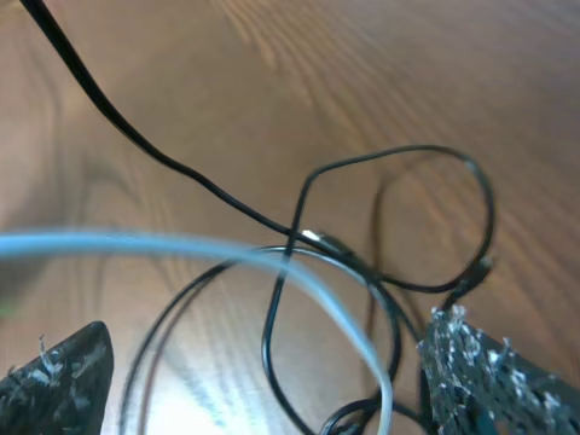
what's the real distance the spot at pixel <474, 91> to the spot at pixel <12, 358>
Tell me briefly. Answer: Roughly 438 mm in a straight line.
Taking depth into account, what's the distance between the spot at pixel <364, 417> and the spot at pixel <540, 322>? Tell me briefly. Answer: roughly 115 mm
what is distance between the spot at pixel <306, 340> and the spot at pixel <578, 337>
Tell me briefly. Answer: About 152 mm apart.
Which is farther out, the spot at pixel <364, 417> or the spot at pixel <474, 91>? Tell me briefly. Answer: The spot at pixel <474, 91>, I'd say.
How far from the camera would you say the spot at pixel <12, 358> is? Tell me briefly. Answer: Roughly 306 mm from the viewpoint.
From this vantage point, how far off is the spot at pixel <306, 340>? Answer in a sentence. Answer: I'd estimate 261 mm.
